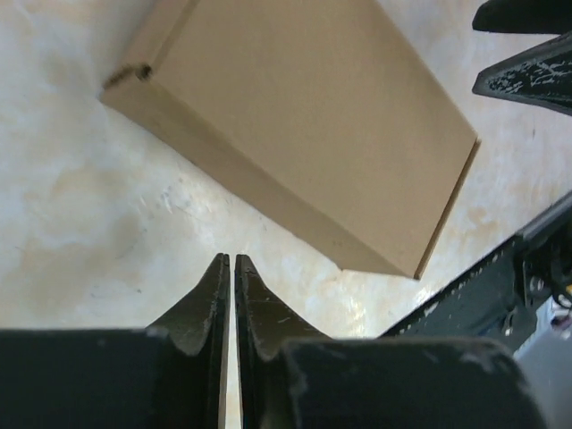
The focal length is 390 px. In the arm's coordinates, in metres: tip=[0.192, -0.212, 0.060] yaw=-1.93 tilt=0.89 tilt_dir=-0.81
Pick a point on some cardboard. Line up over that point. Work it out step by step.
Cardboard: pixel (285, 88)
Going straight down, the gripper lands at: (184, 244)
Offset right in the image ≈ 0.022 m
Offset up in the image ≈ 0.068 m
Image right, in the arm's axes = (cos(yaw), sin(yaw)) = (cos(-1.93), sin(-1.93)) = (-0.352, -0.936)
Image up, in the arm's axes = (-sin(yaw), cos(yaw)) = (0.936, -0.352)
Move = offset right * image right + offset up * image up = 0.022 * (-0.352, -0.936) + 0.068 * (0.936, -0.352) = (0.056, -0.045) m
New position = tip + move = (0.192, -0.212) + (0.056, -0.045) = (0.248, -0.257) m
Distance to move = sqrt(0.056^2 + (-0.045)^2) = 0.072 m
Already lined up (within 0.02 m)? 0.072 >= 0.02, so no
